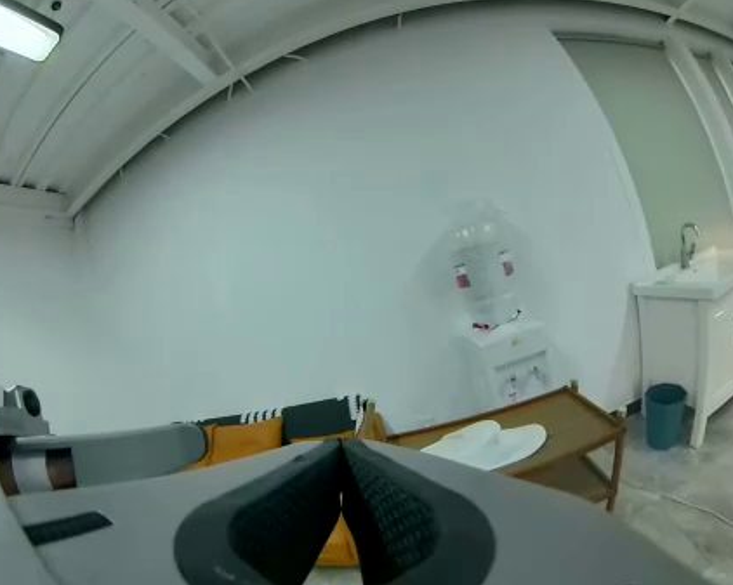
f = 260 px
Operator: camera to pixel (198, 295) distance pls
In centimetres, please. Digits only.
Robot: 150.3
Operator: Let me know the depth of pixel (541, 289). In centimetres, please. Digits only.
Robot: 122.9
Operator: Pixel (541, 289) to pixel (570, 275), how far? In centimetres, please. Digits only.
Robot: 19.0
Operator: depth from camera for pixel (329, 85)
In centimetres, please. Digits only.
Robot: 138.4
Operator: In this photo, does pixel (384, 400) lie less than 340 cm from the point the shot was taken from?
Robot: yes
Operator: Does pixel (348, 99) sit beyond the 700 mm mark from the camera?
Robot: yes
